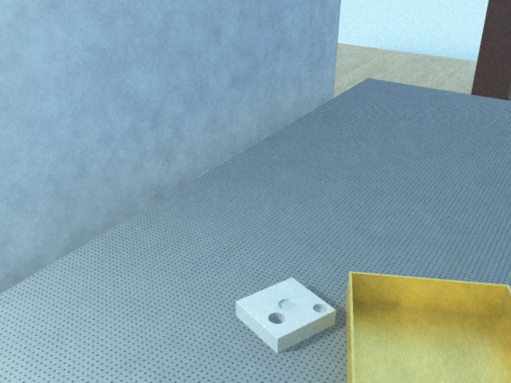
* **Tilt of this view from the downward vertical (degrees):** 64 deg
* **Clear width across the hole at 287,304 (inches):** 1.0 in
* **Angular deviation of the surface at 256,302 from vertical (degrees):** 90 deg
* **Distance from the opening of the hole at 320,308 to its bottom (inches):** 0.3 in
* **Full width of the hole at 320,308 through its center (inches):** 0.8 in
